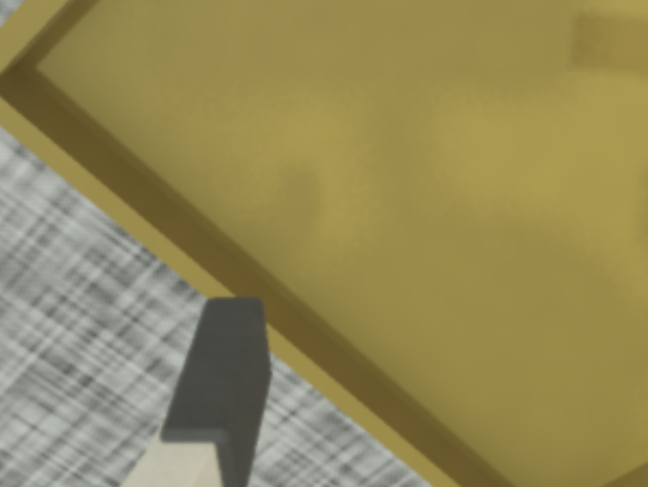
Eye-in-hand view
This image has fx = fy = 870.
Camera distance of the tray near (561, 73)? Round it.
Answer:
Looks like 21 cm.
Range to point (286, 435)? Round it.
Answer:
Estimated at 30 cm.
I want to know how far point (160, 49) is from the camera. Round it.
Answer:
About 22 cm from the camera.
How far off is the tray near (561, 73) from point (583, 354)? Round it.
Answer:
Around 9 cm, point to point.
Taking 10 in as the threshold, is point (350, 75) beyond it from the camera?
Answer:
no
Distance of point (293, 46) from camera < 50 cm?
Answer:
yes
